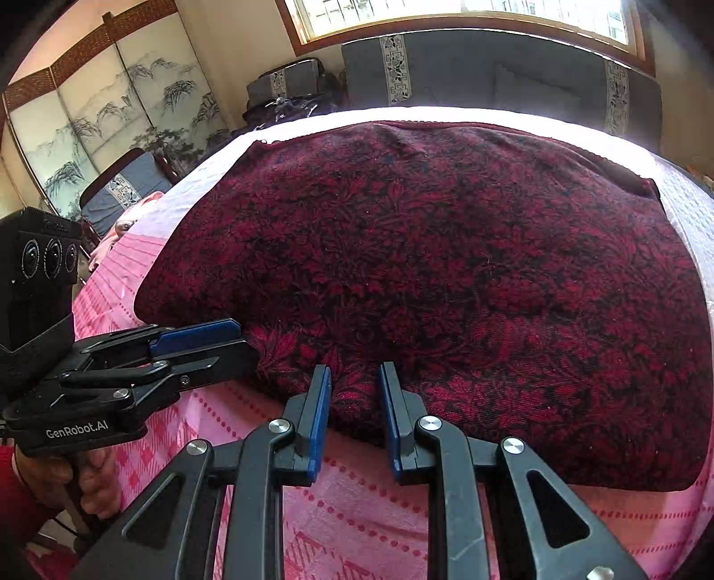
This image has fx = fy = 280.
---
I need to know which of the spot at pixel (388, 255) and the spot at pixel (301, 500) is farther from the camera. the spot at pixel (388, 255)
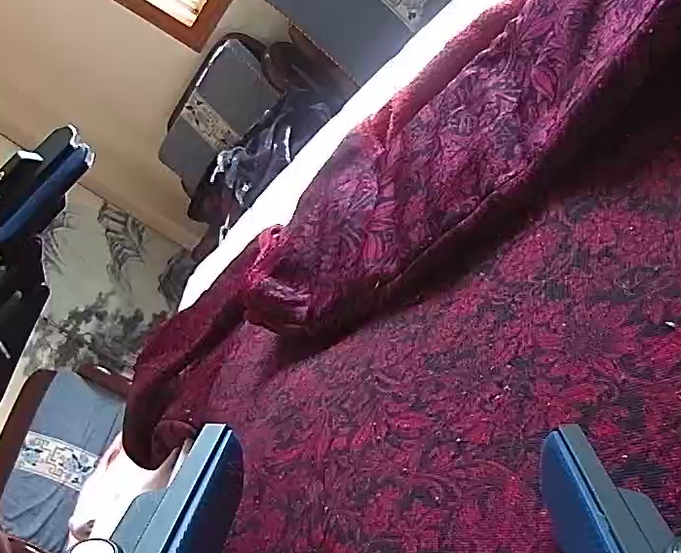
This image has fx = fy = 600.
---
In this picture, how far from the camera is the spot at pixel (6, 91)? roughly 1.882 meters
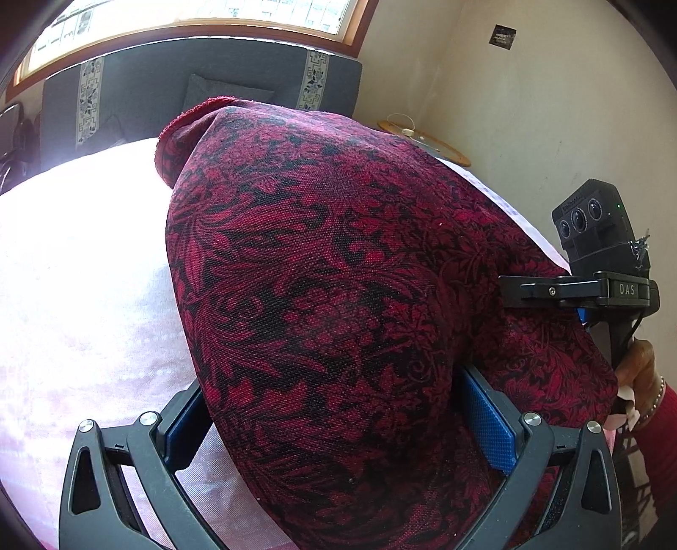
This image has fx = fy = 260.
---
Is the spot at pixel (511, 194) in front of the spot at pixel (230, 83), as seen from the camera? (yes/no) no
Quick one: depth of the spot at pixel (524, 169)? roughly 1.052 meters
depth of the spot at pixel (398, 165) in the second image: roughly 0.312 meters
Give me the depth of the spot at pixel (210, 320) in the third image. roughly 0.073 meters
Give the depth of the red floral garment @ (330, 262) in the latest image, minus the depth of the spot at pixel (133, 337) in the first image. -0.050 meters
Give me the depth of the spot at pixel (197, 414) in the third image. roughly 0.077 meters
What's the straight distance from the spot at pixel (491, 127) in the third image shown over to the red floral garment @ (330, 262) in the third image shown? roughly 1.666 meters
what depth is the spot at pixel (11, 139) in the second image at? roughly 2.010 meters
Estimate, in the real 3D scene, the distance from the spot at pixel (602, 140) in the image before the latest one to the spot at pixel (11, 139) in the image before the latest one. roughly 2.312 meters
